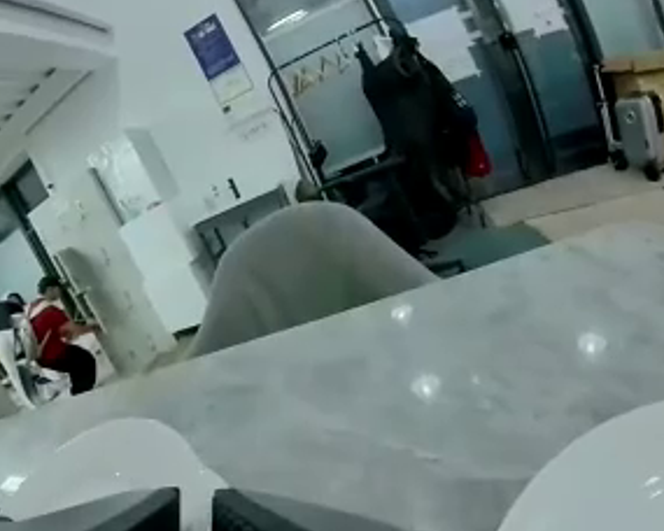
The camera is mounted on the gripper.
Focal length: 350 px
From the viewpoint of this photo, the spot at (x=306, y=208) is 59 cm away.
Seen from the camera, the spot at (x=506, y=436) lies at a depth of 14 cm.
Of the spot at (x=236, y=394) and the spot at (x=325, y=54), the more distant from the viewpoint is the spot at (x=325, y=54).
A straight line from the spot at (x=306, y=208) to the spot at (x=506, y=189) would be 293 cm long.
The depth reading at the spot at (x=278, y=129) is 263 cm.
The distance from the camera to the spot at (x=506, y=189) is 305 cm.
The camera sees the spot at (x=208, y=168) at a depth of 269 cm.
